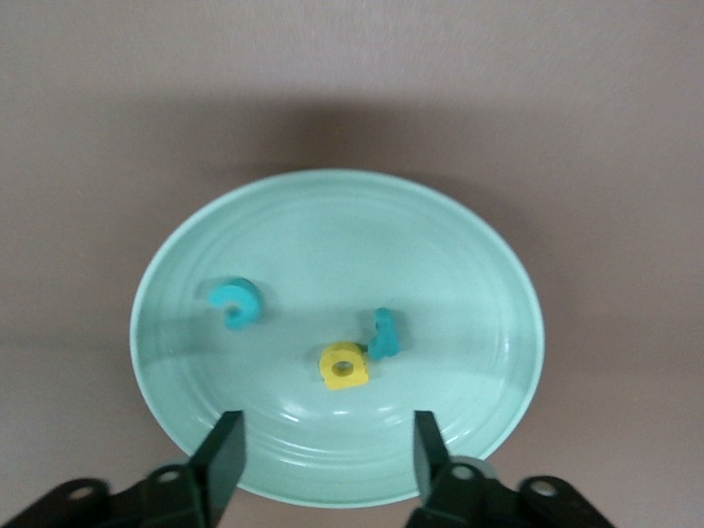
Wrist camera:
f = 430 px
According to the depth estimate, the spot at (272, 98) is 179 millimeters from the camera.
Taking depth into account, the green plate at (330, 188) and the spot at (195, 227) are 59 millimeters apart.
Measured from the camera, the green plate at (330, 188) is 182 millimeters away.
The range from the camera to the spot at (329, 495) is 250 millimeters.
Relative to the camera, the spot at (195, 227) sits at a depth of 179 millimeters.
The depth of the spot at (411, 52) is 172 millimeters.
